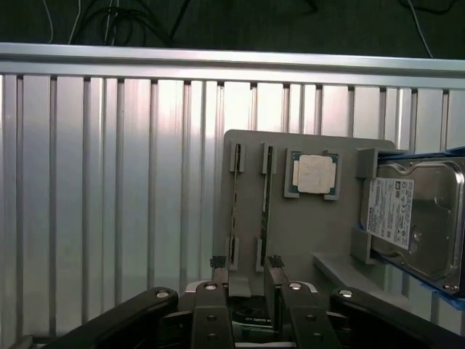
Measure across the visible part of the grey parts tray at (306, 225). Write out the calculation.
True span ≈ 16.6 cm
Edge pixels: (220, 209), (357, 220)
Apparent span = √((357 − 220)² + (220 − 209)²) = 137 px
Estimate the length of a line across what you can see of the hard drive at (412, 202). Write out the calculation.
True span ≈ 10.3 cm
Edge pixels: (412, 158), (412, 275)
Apparent span = 275 − 158 = 117 px
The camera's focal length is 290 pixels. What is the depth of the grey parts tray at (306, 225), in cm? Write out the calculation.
Distance = focal length × true span ÷ apparent span = 290 × 16.6 ÷ 137 = 35.1 cm
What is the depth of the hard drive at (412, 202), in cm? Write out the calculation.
Distance = focal length × true span ÷ apparent span = 290 × 10.3 ÷ 117 = 25.5 cm
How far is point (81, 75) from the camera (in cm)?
34.0
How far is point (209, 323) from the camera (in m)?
0.081
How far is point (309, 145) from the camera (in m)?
0.340
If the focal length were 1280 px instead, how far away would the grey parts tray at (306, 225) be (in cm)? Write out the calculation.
Distance = focal length × true span ÷ apparent span = 1280 × 16.6 ÷ 137 = 155.1 cm
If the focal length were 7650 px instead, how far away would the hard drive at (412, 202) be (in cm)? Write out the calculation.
Distance = focal length × true span ÷ apparent span = 7650 × 10.3 ÷ 117 = 673.5 cm
